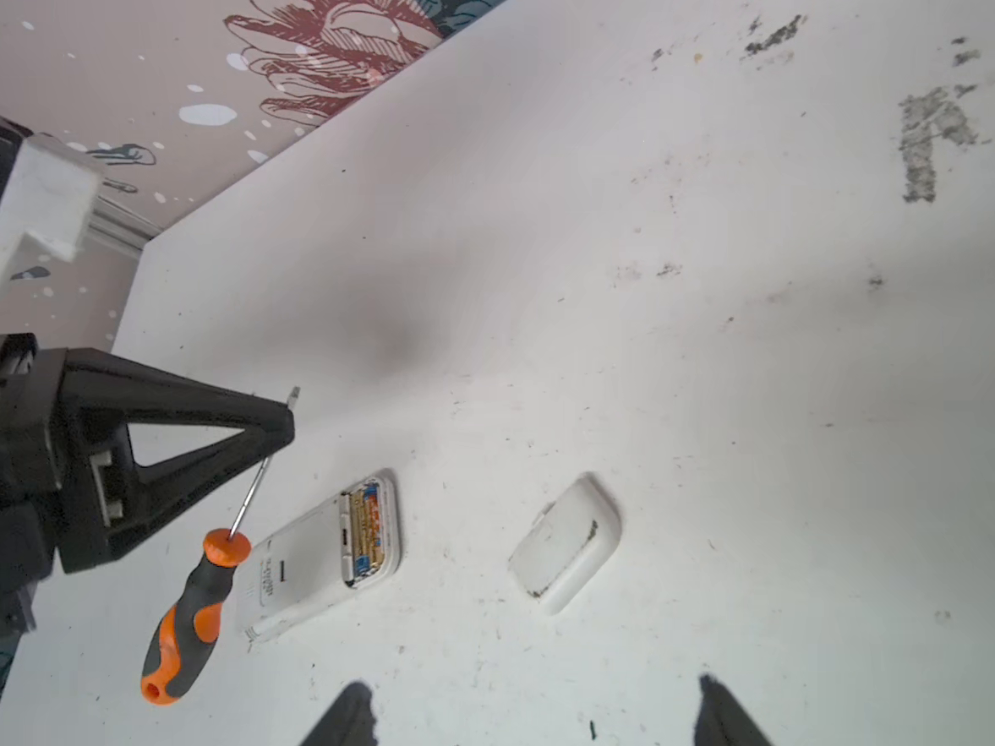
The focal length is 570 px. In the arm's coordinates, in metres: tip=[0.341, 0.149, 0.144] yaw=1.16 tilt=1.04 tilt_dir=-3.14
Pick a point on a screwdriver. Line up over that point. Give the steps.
Screwdriver: pixel (193, 617)
Spot straight below the gripper: (751, 689)
Gap right in the picture ≈ -0.214 m
Gap up in the picture ≈ 0.027 m
Picture right, in the arm's axes = (cos(yaw), sin(yaw)) = (cos(1.16), sin(1.16)) = (0.399, 0.917)
Picture up, in the arm's axes = (-sin(yaw), cos(yaw)) = (-0.917, 0.399)
Move = gap right · picture right + gap up · picture up = -0.214 · (0.399, 0.917) + 0.027 · (-0.917, 0.399) = (-0.110, -0.185) m
Goal = tip + move = (0.341, 0.149) + (-0.110, -0.185) = (0.231, -0.036) m
Length of the move = √((-0.110)² + (-0.185)²) = 0.215 m
Lined up to begin with (within 0.02 m)? 0.215 ≥ 0.02, so no
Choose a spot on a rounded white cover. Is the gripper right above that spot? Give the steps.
Rounded white cover: pixel (564, 544)
Spot straight below the gripper: (751, 689)
Gap right in the picture ≈ -0.067 m
Gap up in the picture ≈ 0.051 m
Picture right, in the arm's axes = (cos(yaw), sin(yaw)) = (cos(1.16), sin(1.16)) = (0.399, 0.917)
Picture up, in the arm's axes = (-sin(yaw), cos(yaw)) = (-0.917, 0.399)
Move = gap right · picture right + gap up · picture up = -0.067 · (0.399, 0.917) + 0.051 · (-0.917, 0.399) = (-0.073, -0.041) m
Goal = tip + move = (0.341, 0.149) + (-0.073, -0.041) = (0.268, 0.108) m
Length of the move = √((-0.073)² + (-0.041)²) = 0.084 m
Lined up (within 0.02 m)? 0.084 ≥ 0.02, so no
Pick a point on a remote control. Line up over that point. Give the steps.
Remote control: pixel (306, 568)
Spot straight below the gripper: (751, 689)
Gap right in the picture ≈ -0.236 m
Gap up in the picture ≈ 0.056 m
Picture right, in the arm's axes = (cos(yaw), sin(yaw)) = (cos(1.16), sin(1.16)) = (0.399, 0.917)
Picture up, in the arm's axes = (-sin(yaw), cos(yaw)) = (-0.917, 0.399)
Move = gap right · picture right + gap up · picture up = -0.236 · (0.399, 0.917) + 0.056 · (-0.917, 0.399) = (-0.146, -0.194) m
Goal = tip + move = (0.341, 0.149) + (-0.146, -0.194) = (0.195, -0.045) m
Length of the move = √((-0.146)² + (-0.194)²) = 0.243 m
Lined up to begin with (within 0.02 m)? 0.243 ≥ 0.02, so no
